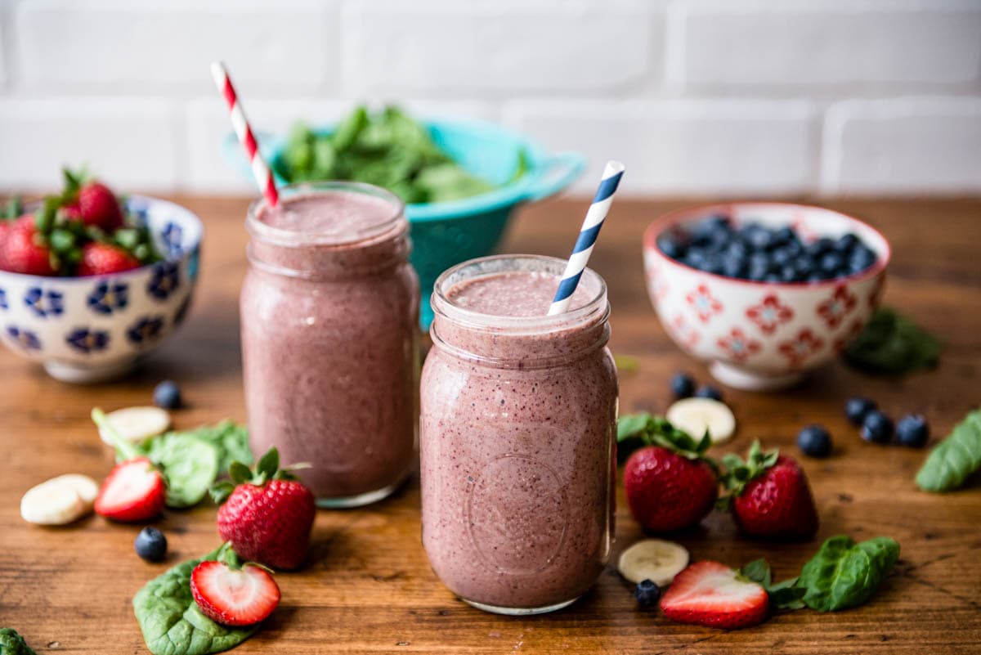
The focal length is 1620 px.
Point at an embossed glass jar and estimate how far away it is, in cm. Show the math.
Position in the image: (517, 444)
Edge pixels: (517, 256), (517, 612)
Span in pixels = 612 - 256 = 356 px
True span ≈ 14.4 cm
Distance = focal length · true span / span in pixels = 1620 · 14.4 / 356 = 65.5 cm
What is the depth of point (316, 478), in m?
0.732
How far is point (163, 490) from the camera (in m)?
0.730
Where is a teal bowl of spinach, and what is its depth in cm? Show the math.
Position in the image: (426, 177)
Edge pixels: (222, 142), (570, 183)
Span in pixels = √((570 - 222)² + (183 - 142)²) = 350 px
True span ≈ 20.1 cm
Distance = focal length · true span / span in pixels = 1620 · 20.1 / 350 = 93.0 cm
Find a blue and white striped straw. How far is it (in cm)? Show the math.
Position in the image: (588, 236)
Edge pixels: (553, 315), (617, 162)
Span in pixels = √((617 - 553)² + (315 - 162)²) = 166 px
True span ≈ 6.6 cm
Distance = focal length · true span / span in pixels = 1620 · 6.6 / 166 = 64.4 cm
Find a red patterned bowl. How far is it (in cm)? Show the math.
Position in the image: (761, 310)
Edge pixels: (651, 302), (881, 294)
Span in pixels = √((881 - 651)² + (302 - 294)²) = 230 px
True span ≈ 11.6 cm
Distance = focal length · true span / span in pixels = 1620 · 11.6 / 230 = 81.7 cm
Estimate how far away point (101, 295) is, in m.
0.809
